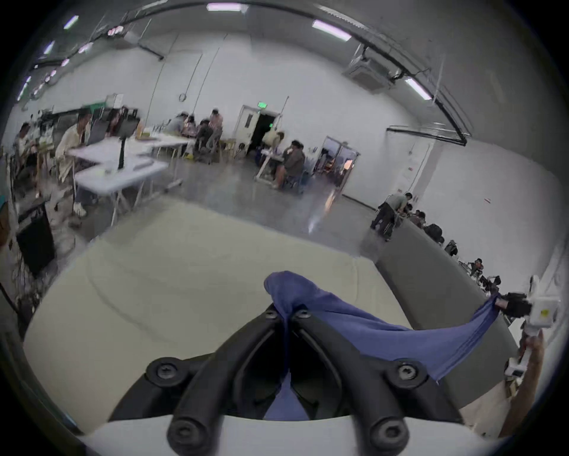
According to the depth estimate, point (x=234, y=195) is 2.87 meters from the camera.
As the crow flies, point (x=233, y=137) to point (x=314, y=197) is 3.96 meters.
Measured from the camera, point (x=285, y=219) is 2.87 meters away.
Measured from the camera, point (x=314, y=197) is 4.94 meters away.
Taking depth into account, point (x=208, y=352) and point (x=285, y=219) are 2.52 meters apart.
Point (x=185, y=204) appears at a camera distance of 1.13 meters.
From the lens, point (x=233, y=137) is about 5.71 meters away.
